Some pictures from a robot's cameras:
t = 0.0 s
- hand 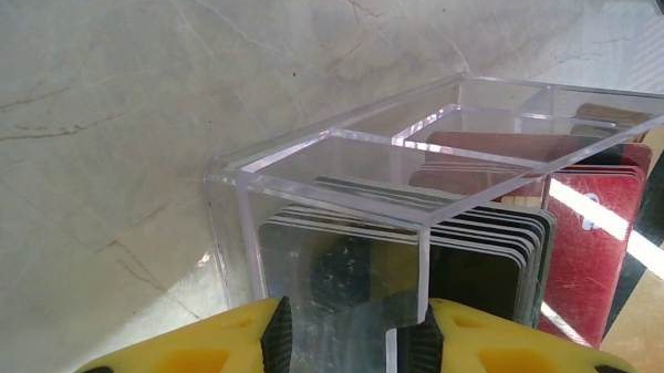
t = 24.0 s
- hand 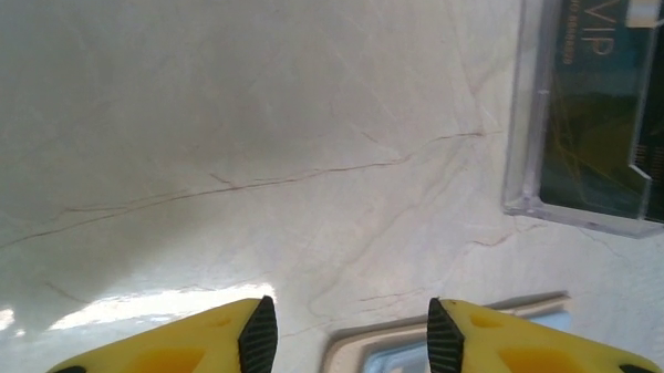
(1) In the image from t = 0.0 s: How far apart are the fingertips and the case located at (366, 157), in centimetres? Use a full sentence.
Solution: Measured from the fingertips, the case located at (366, 157) is 3.8 centimetres away.
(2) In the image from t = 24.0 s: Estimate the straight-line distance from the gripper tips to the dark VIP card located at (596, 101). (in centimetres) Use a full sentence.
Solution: Measured from the fingertips, the dark VIP card located at (596, 101) is 12.9 centimetres away.
